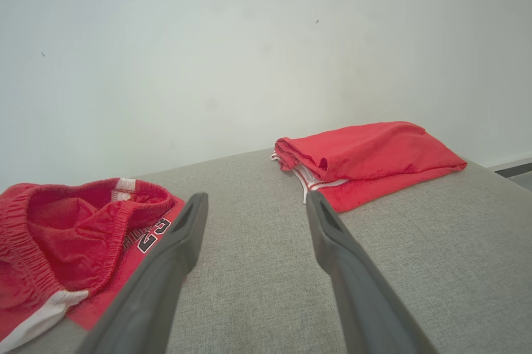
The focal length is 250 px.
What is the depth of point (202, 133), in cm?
58.6
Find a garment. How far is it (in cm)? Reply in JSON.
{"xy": [358, 162], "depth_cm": 27.1}
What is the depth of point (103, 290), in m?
0.211
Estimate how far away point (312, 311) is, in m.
0.178
